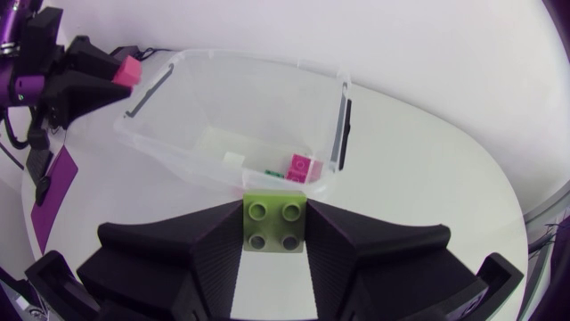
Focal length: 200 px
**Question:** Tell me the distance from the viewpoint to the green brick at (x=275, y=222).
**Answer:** about 9.9 centimeters

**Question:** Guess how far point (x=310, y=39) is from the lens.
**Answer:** about 45.7 centimeters

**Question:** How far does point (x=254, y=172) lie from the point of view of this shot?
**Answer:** about 16.0 centimeters

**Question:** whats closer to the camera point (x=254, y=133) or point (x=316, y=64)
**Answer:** point (x=316, y=64)

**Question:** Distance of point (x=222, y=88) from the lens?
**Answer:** about 33.2 centimeters

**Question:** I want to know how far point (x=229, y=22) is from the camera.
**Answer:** about 49.8 centimeters

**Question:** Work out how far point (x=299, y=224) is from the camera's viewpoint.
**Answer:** about 9.9 centimeters

